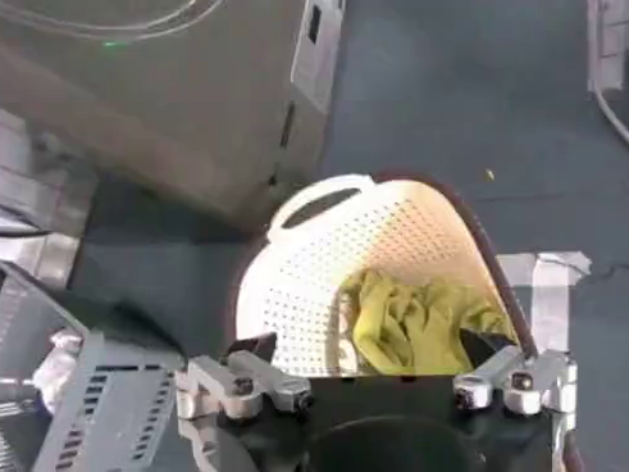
(1) How distant is the laundry basket at (328, 257) from point (595, 25)?
(1) 88 cm (2) 45 cm
Solution: 2
(2) What is the depth value of the laundry basket at (328, 257)?
(1) 25 cm (2) 50 cm
Solution: 2
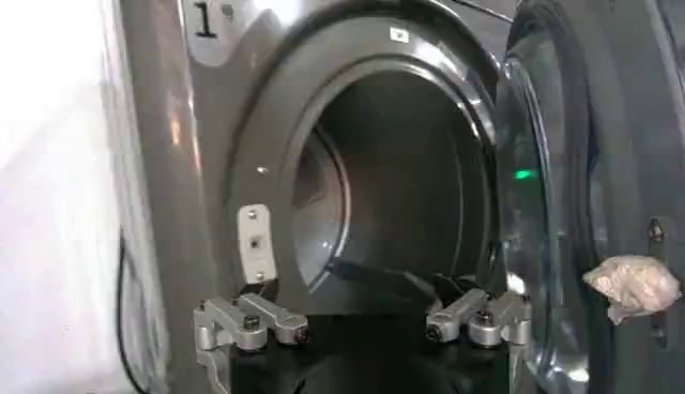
(3) How distant is the drum at (395, 192) from point (369, 256)?
(1) 4 cm (2) 18 cm (3) 9 cm (4) 38 cm
Solution: 2
(4) What is the depth value of point (349, 297)?
(1) 92 cm (2) 359 cm (3) 47 cm (4) 182 cm
Solution: 1
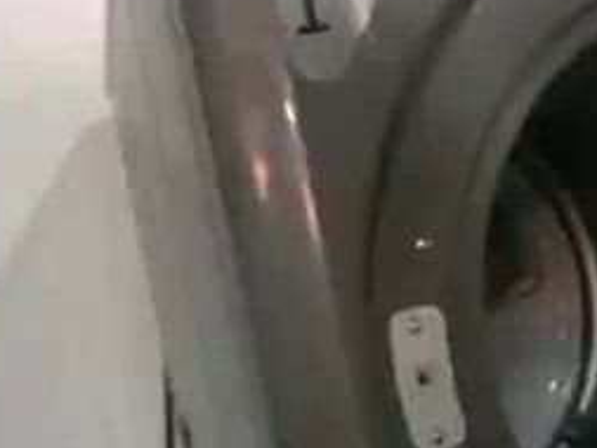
(5) How distant is point (532, 218) from point (595, 347)?
(1) 19 cm (2) 10 cm (3) 34 cm
Solution: 1
(6) What is the depth value of point (527, 390)?
(1) 61 cm (2) 99 cm
Solution: 2
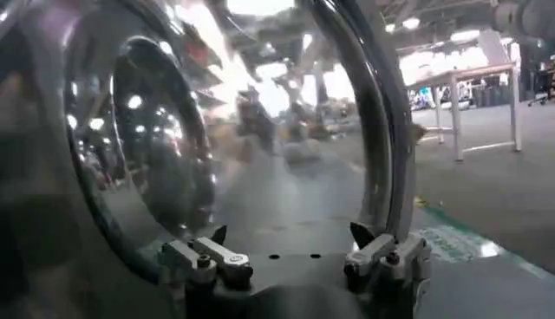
(7) What is the depth value of point (435, 242)?
(1) 67 cm (2) 112 cm
Solution: 2
